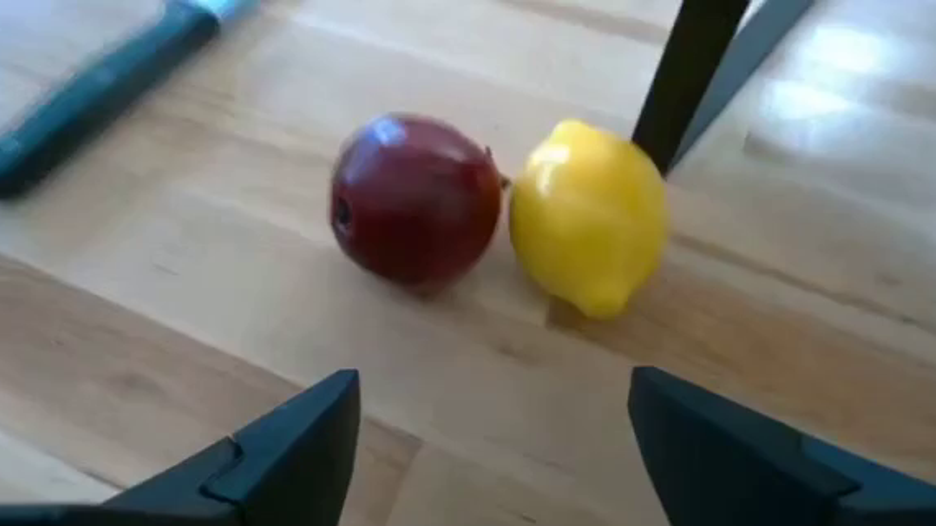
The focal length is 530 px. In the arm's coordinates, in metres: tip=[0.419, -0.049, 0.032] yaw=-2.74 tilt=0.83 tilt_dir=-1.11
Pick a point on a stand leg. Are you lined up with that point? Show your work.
Stand leg: pixel (687, 74)
Where the gripper would land if lowered vertically: (502, 432)
Offset right in the image: about 0.054 m
Offset up in the image: about 0.089 m
Image right, in the arm's axes = (cos(yaw), sin(yaw)) = (cos(-2.74), sin(-2.74)) = (-0.920, -0.391)
Image up, in the arm's axes = (-sin(yaw), cos(yaw)) = (0.391, -0.920)
Move = offset right * image right + offset up * image up = 0.054 * (-0.920, -0.391) + 0.089 * (0.391, -0.920) = (-0.015, -0.103) m
Target = tip + move = (0.419, -0.049) + (-0.015, -0.103) = (0.404, -0.152) m
Distance to move = sqrt((-0.015)^2 + (-0.103)^2) = 0.104 m
Lined up (within 0.02 m)? 0.104 >= 0.02, so no
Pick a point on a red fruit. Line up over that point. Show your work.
Red fruit: pixel (417, 199)
Where the gripper would land if lowered vertically: (502, 432)
Offset right in the image: about -0.021 m
Offset up in the image: about 0.050 m
Image right, in the arm's axes = (cos(yaw), sin(yaw)) = (cos(-2.74), sin(-2.74)) = (-0.920, -0.391)
Image up, in the arm's axes = (-sin(yaw), cos(yaw)) = (0.391, -0.920)
Move = offset right * image right + offset up * image up = -0.021 * (-0.920, -0.391) + 0.050 * (0.391, -0.920) = (0.039, -0.038) m
Target = tip + move = (0.419, -0.049) + (0.039, -0.038) = (0.458, -0.087) m
Distance to move = sqrt(0.039^2 + (-0.038)^2) = 0.054 m
Lined up before the move (within 0.02 m)? 0.054 >= 0.02, so no
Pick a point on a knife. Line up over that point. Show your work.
Knife: pixel (76, 99)
Where the gripper would land if lowered vertically: (502, 432)
Offset right in the image: about -0.147 m
Offset up in the image: about 0.114 m
Image right, in the arm's axes = (cos(yaw), sin(yaw)) = (cos(-2.74), sin(-2.74)) = (-0.920, -0.391)
Image up, in the arm's axes = (-sin(yaw), cos(yaw)) = (0.391, -0.920)
Move = offset right * image right + offset up * image up = -0.147 * (-0.920, -0.391) + 0.114 * (0.391, -0.920) = (0.180, -0.047) m
Target = tip + move = (0.419, -0.049) + (0.180, -0.047) = (0.599, -0.096) m
Distance to move = sqrt(0.180^2 + (-0.047)^2) = 0.186 m
Lined up before the move (within 0.02 m)? 0.186 >= 0.02, so no
